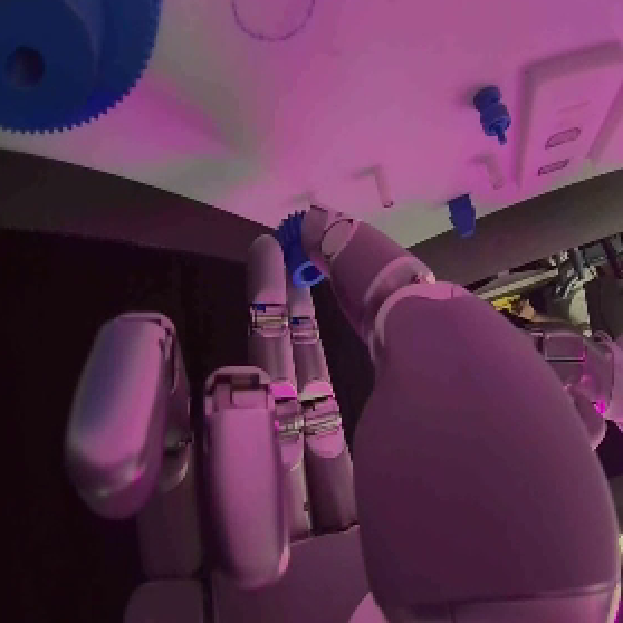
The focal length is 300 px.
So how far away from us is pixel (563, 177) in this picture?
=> 18.4 cm
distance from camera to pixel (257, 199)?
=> 17.3 cm
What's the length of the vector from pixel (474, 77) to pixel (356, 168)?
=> 7.5 cm
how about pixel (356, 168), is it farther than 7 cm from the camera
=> yes
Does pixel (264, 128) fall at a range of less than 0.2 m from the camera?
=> yes
